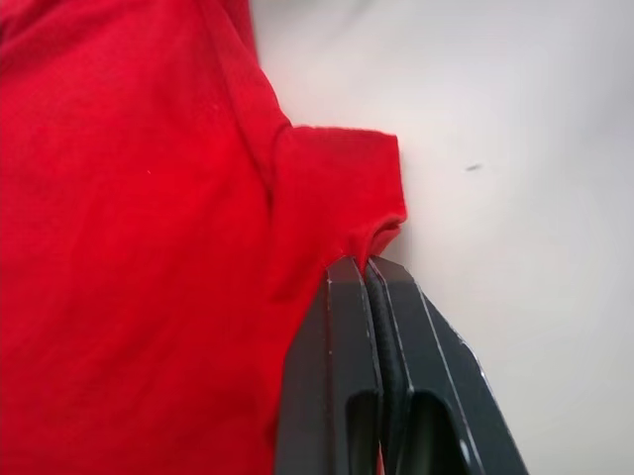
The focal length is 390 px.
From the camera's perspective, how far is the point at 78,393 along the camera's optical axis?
0.123 meters

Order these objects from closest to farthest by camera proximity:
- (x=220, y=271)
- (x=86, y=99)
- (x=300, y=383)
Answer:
(x=300, y=383), (x=220, y=271), (x=86, y=99)

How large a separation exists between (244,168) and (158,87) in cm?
6.6

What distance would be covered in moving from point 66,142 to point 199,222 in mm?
87

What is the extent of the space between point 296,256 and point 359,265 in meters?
0.028

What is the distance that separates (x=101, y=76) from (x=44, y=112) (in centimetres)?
3.2

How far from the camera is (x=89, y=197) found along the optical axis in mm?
157

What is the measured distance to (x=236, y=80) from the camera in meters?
0.165

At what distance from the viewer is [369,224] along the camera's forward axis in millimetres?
105

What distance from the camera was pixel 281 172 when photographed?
5.01 inches

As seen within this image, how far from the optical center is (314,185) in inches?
4.68

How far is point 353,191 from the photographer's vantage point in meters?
0.114

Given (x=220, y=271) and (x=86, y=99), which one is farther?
(x=86, y=99)

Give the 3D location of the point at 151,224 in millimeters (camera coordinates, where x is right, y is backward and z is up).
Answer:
(-61, -143, 5)

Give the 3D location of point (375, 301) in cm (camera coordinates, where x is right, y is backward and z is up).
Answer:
(1.1, -7.2, -1.2)

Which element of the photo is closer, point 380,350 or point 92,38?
point 380,350

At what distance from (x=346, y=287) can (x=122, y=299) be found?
0.313 feet

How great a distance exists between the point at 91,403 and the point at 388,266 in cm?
10.5

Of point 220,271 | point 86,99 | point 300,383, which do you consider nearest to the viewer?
point 300,383

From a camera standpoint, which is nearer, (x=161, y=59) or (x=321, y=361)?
(x=321, y=361)

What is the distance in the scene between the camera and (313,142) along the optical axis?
12.7 cm

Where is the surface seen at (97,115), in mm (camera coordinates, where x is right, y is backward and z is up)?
(-99, -174, 55)

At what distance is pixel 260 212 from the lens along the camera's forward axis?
0.134m
